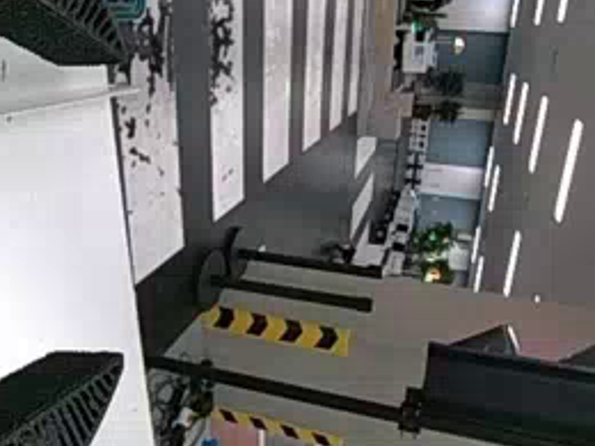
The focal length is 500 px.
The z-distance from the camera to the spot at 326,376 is 8.6 feet.
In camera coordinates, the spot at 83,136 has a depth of 1.8 feet.
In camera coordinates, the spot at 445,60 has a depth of 47.0 feet.
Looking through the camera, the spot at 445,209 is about 50.3 feet away.
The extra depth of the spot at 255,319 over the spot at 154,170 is 2.0 feet.
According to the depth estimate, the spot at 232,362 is 9.1 feet from the camera.
